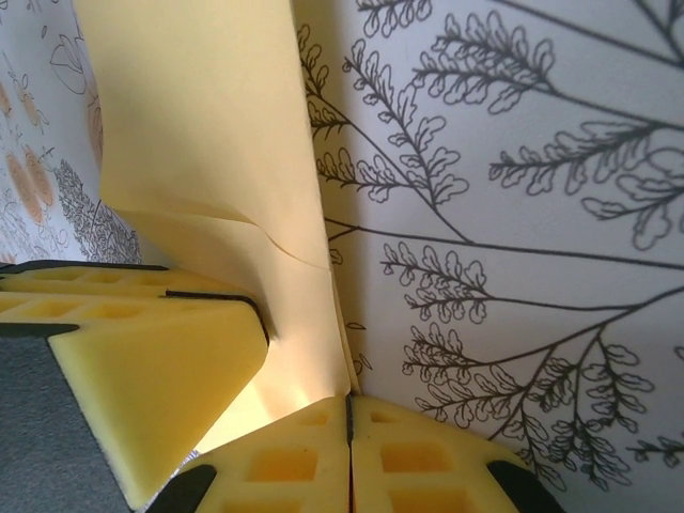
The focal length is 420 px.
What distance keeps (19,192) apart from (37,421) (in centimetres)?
23.0

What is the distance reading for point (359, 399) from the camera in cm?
8.7

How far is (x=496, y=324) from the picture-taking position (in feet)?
0.202

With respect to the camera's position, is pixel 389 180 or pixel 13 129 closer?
pixel 389 180

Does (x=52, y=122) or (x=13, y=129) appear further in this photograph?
(x=13, y=129)

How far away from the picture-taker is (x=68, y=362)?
6.8 centimetres

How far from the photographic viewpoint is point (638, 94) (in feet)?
0.134

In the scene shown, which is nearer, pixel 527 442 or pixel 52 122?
pixel 527 442

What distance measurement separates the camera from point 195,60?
0.082m

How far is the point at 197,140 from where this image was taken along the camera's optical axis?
0.300ft

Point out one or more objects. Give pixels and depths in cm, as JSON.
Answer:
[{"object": "cloth", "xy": [224, 139], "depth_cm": 8.5}]

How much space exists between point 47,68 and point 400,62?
0.474ft

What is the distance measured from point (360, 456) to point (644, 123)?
5.8 cm

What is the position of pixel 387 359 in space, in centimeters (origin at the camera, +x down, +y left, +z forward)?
(2.0, -0.8, 8.0)

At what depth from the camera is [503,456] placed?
6.5 cm

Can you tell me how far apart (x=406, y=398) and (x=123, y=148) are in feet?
0.325

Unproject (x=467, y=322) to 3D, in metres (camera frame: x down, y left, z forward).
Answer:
(0.010, -0.019, 0.065)

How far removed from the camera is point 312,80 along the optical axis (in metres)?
0.068
